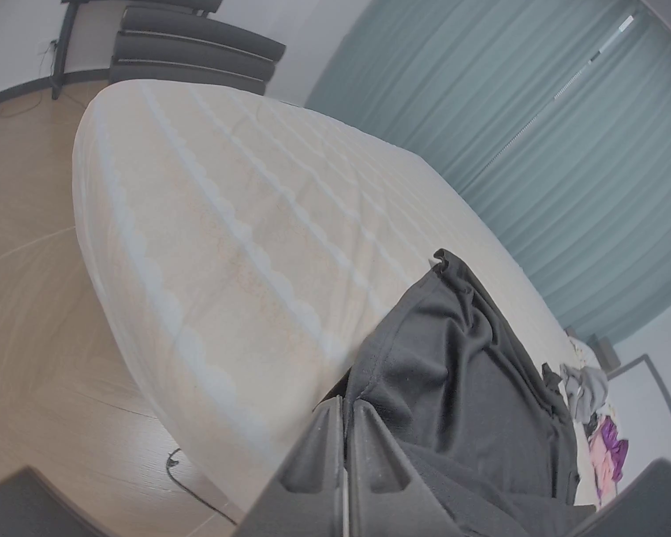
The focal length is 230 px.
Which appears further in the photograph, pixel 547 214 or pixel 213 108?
pixel 547 214

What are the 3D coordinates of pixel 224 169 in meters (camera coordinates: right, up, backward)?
(-0.115, 0.104, -0.216)

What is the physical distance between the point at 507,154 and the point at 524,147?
0.422 ft

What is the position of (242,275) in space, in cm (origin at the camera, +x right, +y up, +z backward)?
(-6.6, -0.5, -15.7)

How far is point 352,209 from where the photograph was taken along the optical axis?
297 mm

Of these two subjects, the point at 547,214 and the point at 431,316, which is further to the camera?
the point at 547,214

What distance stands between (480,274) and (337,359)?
44.2 cm

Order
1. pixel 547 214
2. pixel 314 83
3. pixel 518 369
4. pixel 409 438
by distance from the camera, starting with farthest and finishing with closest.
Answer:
pixel 314 83 → pixel 547 214 → pixel 518 369 → pixel 409 438

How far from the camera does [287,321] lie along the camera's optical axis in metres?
0.153

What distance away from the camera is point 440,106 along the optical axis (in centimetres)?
133.5

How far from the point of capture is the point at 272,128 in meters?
0.346

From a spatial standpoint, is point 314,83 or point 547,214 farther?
point 314,83

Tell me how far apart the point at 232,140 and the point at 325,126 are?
337 millimetres

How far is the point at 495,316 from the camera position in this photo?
0.286 meters

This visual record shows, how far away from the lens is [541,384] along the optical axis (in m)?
0.261

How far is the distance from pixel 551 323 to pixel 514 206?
2.753ft

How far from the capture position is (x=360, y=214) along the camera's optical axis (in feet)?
0.990

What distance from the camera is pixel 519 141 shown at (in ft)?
3.628

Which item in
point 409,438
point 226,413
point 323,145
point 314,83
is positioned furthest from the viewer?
point 314,83

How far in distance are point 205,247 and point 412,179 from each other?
653 millimetres

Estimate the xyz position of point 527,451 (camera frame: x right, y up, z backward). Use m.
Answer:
(0.233, -0.218, -0.169)

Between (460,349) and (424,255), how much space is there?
16.5 cm

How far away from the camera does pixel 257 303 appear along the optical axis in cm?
15.1
